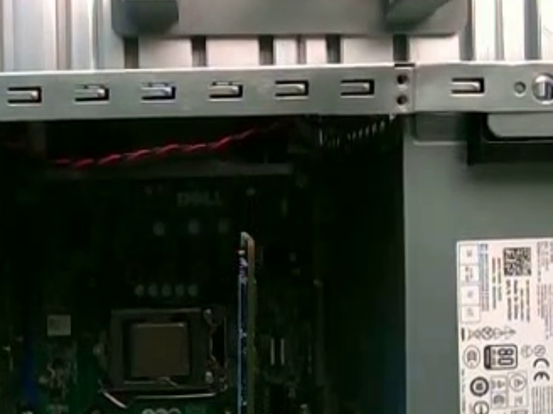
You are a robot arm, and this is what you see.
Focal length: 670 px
The spot at pixel x=484, y=142 sits 9.3 in from the camera.
The spot at pixel x=452, y=133 appears at a camera distance of 9.6 in.
Comparing the spot at pixel x=427, y=332 and the spot at pixel x=112, y=24, the more distant object is the spot at pixel x=112, y=24.
Looking through the camera, the spot at pixel x=456, y=86 is about 9.1 in away.
Measured in 3D, the distance from the spot at pixel x=456, y=86 to the spot at pixel x=112, y=24 is 8.8 in.
The z-distance from the camera to the spot at pixel x=235, y=261 is 14.8 in.
